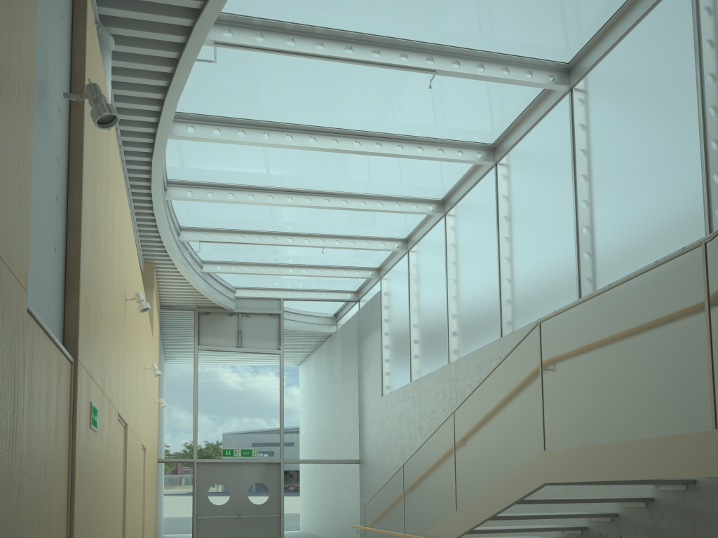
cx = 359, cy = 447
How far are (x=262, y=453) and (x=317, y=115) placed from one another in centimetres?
807

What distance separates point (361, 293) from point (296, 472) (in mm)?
4684

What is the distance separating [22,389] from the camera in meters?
1.99

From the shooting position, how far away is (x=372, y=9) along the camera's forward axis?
5.69 metres

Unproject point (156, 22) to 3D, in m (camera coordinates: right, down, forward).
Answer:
(-1.75, -3.66, 5.12)

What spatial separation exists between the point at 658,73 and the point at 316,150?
4.00m

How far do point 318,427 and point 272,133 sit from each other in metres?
7.73

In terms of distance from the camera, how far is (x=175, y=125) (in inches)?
283

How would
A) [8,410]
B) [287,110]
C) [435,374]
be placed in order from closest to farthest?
[8,410], [287,110], [435,374]

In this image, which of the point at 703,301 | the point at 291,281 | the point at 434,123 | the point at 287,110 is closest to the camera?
the point at 703,301

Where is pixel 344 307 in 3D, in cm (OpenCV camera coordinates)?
(-36, -349, 1485)

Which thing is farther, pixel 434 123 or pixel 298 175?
pixel 298 175

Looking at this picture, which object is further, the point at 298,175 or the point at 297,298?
the point at 297,298

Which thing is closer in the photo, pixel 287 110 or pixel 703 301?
pixel 703 301

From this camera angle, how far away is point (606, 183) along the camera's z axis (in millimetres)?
6216

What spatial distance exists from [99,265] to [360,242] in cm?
829

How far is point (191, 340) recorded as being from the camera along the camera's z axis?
45.0 ft

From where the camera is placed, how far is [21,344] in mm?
1980

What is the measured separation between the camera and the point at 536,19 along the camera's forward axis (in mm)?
5986

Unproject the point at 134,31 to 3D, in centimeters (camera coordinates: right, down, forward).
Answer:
(-192, -356, 510)

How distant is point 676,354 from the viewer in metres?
3.32

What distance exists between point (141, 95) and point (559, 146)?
15.3 feet

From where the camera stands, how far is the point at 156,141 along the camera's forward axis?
6721 millimetres
